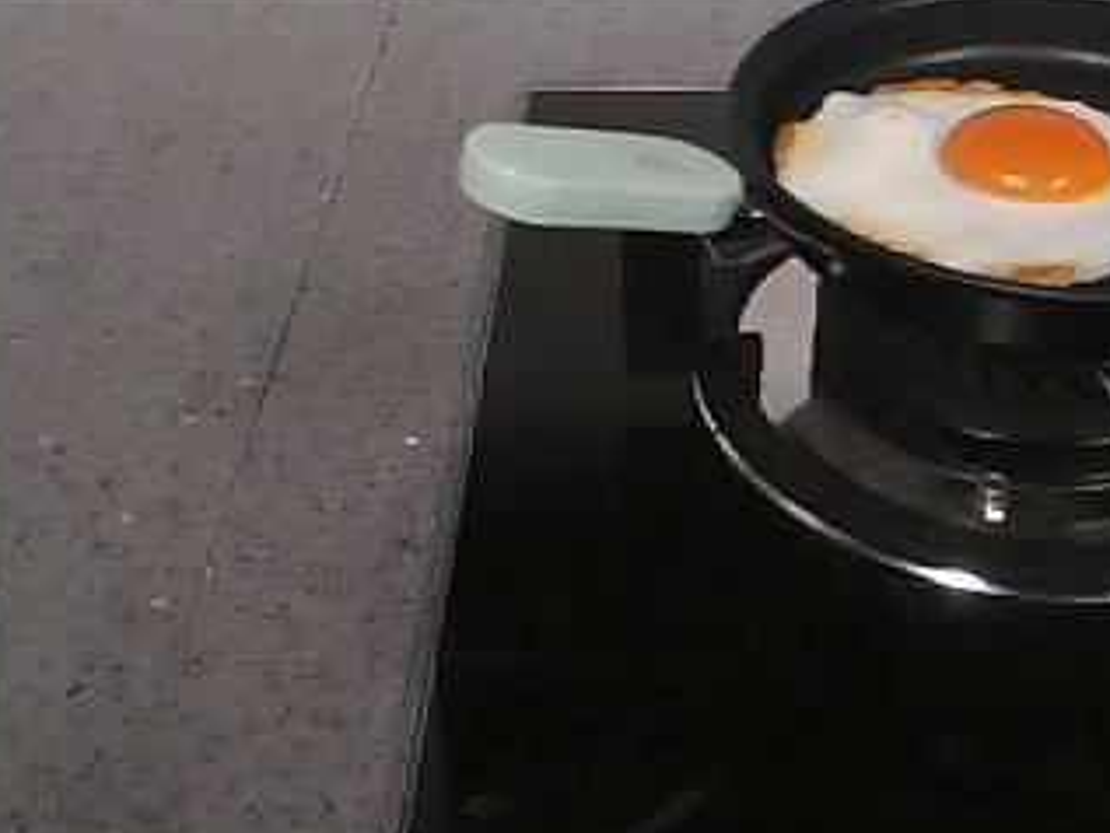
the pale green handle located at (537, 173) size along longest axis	0.06 m
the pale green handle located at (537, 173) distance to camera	0.35 m
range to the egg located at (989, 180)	0.43 m
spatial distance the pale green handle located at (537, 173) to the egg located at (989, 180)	0.13 m
